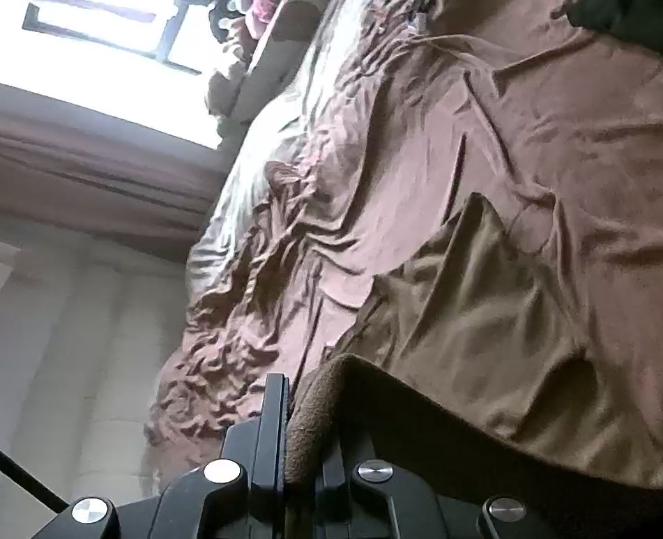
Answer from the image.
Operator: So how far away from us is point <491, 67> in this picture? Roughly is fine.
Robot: Looks like 0.4m.
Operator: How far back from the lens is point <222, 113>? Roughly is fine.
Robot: Point <222, 113> sits about 1.7m away.
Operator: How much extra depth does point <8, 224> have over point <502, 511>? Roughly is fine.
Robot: Around 1.7m deeper.
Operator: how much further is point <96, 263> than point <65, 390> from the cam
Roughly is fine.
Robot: Point <96, 263> is 0.5m farther back.
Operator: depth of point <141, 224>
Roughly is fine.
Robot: About 1.9m from the camera.
